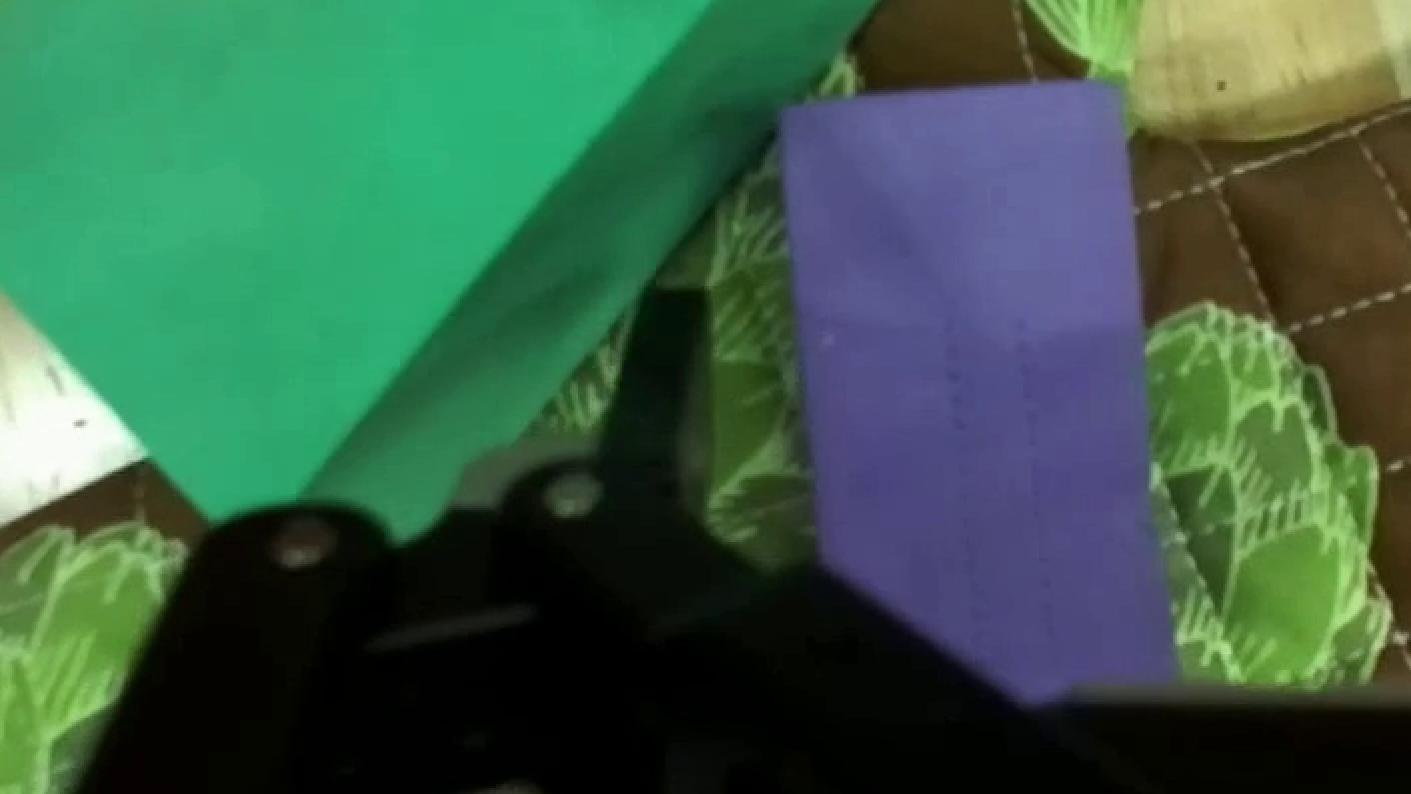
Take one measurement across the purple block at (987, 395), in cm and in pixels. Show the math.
Physical size ≈ 3.7 cm
Edge pixels: (805, 413), (1144, 381)
Apparent size = √((1144 − 805)² + (413 − 381)²) = 341 px
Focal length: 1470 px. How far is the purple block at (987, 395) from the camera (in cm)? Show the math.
Distance = focal length × physical size ÷ apparent size = 1470 × 3.7 ÷ 341 = 16.0 cm
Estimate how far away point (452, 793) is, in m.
0.114
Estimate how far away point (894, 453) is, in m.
0.158
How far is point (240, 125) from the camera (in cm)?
16.5
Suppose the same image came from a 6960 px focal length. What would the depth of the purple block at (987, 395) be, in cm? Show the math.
Distance = focal length × physical size ÷ apparent size = 6960 × 3.7 ÷ 341 = 75.5 cm
